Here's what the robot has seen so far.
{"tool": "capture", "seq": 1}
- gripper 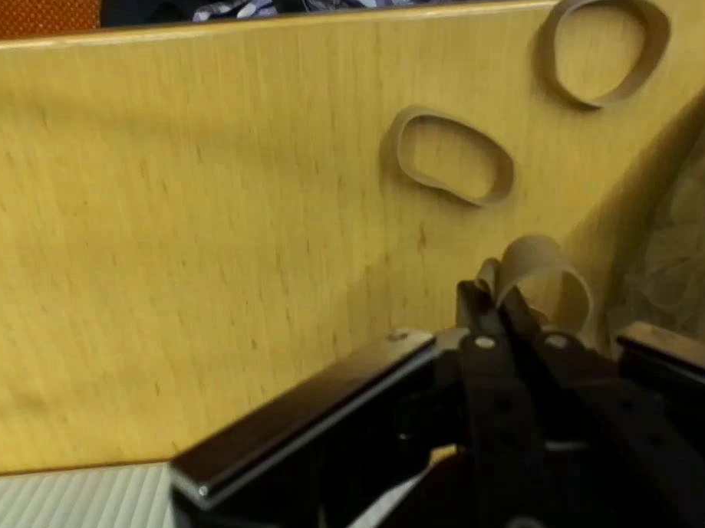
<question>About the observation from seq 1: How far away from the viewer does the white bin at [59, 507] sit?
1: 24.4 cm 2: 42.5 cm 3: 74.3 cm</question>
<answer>1: 24.4 cm</answer>
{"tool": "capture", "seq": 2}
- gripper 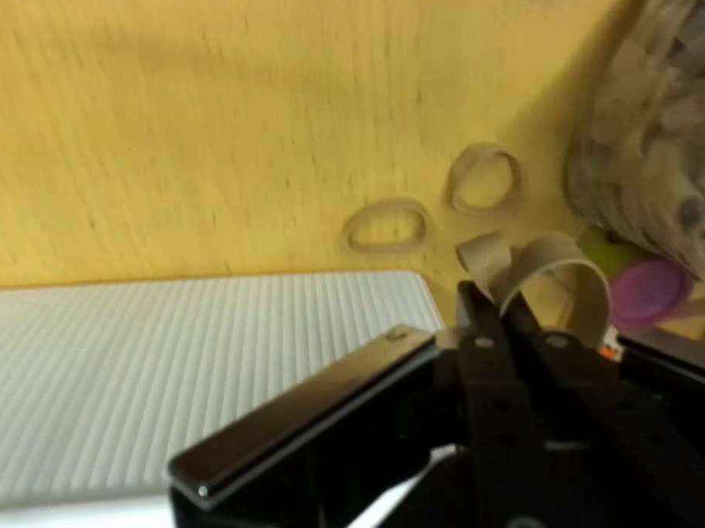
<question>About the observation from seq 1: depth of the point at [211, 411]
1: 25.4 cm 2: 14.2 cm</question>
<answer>1: 25.4 cm</answer>
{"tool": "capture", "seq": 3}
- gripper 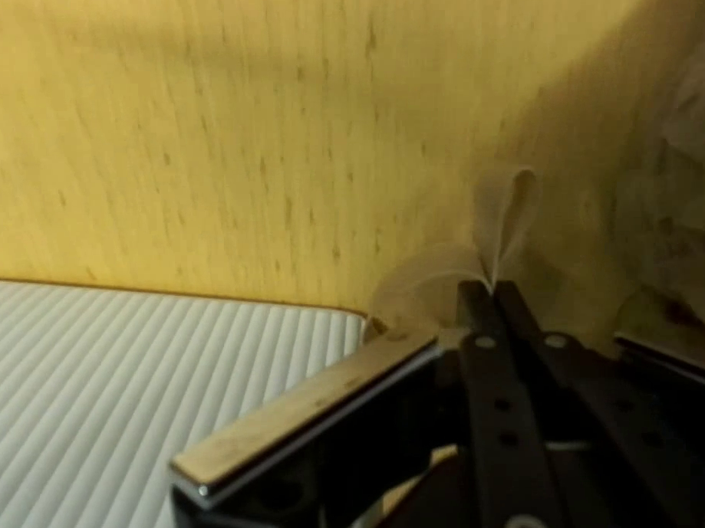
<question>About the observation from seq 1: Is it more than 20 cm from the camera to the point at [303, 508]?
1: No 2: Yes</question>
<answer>1: No</answer>
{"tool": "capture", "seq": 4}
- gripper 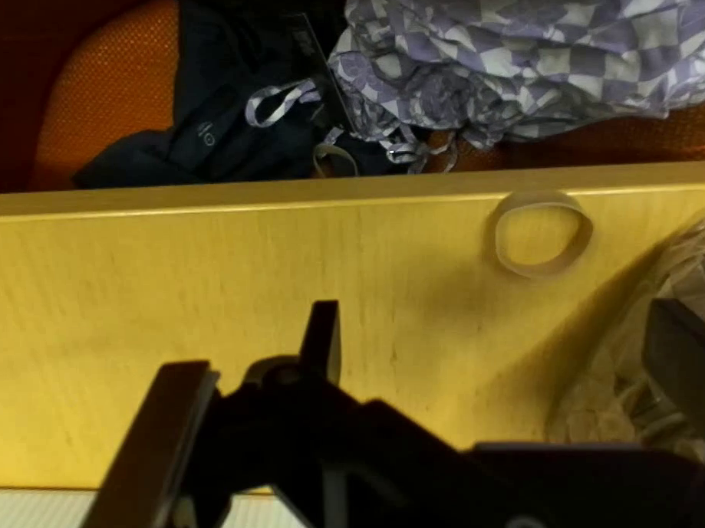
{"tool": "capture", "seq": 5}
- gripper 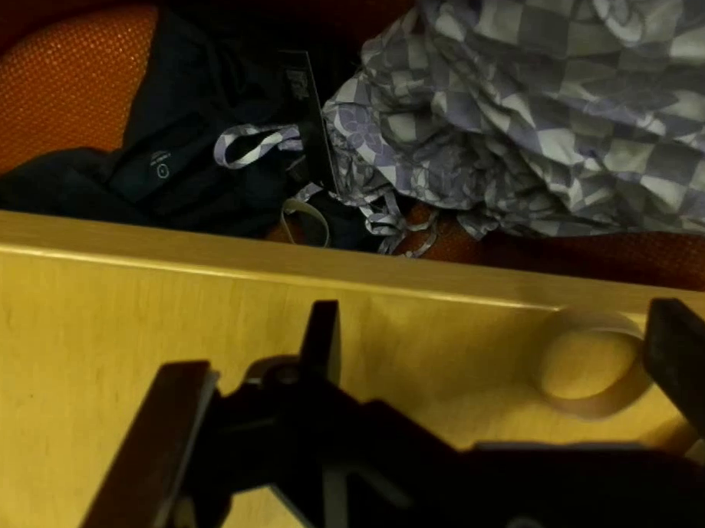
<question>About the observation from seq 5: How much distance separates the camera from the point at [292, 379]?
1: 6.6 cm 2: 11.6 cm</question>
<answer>2: 11.6 cm</answer>
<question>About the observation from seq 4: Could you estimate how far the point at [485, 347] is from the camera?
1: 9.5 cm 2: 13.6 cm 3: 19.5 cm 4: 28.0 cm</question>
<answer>4: 28.0 cm</answer>
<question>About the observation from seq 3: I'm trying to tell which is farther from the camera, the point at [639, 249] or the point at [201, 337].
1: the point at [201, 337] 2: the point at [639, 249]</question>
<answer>1: the point at [201, 337]</answer>
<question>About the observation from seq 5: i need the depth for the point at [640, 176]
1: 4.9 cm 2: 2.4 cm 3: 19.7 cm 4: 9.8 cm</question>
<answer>3: 19.7 cm</answer>
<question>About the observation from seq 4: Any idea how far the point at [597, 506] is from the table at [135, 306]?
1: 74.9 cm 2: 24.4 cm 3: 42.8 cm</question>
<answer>2: 24.4 cm</answer>
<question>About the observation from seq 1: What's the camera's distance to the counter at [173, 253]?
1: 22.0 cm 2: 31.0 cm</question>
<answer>1: 22.0 cm</answer>
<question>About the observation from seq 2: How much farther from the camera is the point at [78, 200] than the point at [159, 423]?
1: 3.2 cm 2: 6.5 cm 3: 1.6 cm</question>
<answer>2: 6.5 cm</answer>
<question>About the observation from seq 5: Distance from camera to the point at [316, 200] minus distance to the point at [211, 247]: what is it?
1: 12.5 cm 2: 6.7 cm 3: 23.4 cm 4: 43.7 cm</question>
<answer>3: 23.4 cm</answer>
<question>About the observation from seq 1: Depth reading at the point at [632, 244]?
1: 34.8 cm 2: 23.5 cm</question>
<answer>2: 23.5 cm</answer>
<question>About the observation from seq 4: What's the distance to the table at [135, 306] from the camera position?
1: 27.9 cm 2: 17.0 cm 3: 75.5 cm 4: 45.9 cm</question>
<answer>1: 27.9 cm</answer>
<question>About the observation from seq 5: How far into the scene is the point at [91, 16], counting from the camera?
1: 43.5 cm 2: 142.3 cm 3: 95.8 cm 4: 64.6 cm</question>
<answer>1: 43.5 cm</answer>
